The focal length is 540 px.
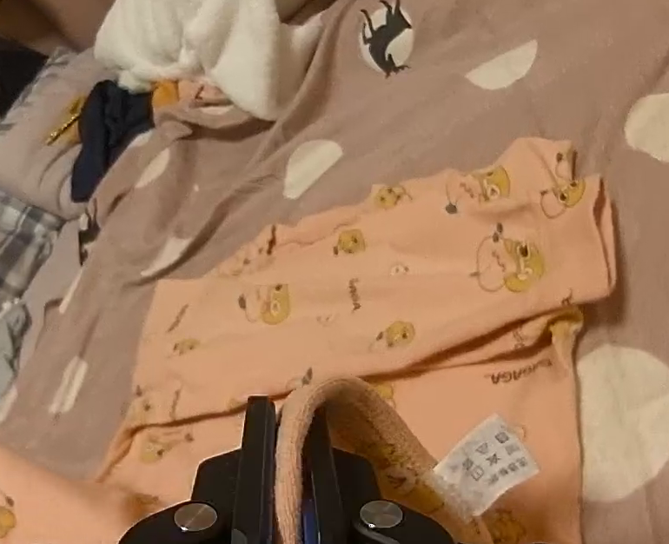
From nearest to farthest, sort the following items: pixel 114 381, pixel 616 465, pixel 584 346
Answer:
pixel 616 465, pixel 584 346, pixel 114 381

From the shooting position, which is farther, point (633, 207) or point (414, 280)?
point (414, 280)

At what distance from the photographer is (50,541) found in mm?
228

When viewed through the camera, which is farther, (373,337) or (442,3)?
(442,3)

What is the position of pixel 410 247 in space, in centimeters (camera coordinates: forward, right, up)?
(32.7, 4.7, 1.5)

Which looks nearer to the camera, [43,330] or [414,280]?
[414,280]

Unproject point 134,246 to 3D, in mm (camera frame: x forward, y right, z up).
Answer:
(590, -230, 30)

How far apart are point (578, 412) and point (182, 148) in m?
0.560

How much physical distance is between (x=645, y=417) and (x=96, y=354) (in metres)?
0.483

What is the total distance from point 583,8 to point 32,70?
1.379 meters

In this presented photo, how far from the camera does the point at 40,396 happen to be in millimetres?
528

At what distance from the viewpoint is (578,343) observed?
225mm

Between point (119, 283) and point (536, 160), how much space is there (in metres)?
0.460

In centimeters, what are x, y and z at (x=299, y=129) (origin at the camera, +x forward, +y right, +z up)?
(52.8, -3.4, 14.4)

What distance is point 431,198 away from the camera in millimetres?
343

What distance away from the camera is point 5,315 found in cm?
73.9

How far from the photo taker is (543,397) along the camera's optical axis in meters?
0.208

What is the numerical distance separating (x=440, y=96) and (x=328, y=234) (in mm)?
148

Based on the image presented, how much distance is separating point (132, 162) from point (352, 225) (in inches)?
17.49

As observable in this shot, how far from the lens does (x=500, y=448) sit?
0.140m

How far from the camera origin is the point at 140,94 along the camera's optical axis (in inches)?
29.15

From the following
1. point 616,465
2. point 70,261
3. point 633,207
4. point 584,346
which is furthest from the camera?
point 70,261

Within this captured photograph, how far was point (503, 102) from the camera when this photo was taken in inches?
14.29
